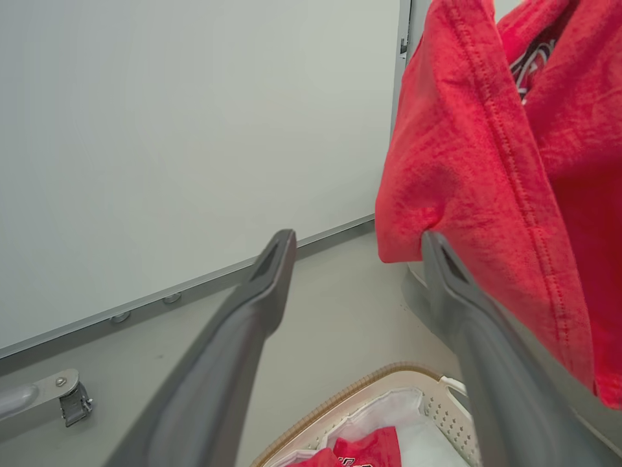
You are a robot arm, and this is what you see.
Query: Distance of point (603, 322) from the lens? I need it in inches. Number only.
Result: 6.8
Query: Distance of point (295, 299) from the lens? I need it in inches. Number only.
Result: 30.1
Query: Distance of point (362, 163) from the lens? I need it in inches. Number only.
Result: 30.4
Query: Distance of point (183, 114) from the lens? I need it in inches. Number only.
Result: 21.8
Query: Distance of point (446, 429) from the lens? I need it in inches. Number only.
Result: 16.6
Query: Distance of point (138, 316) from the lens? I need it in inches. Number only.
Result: 29.6
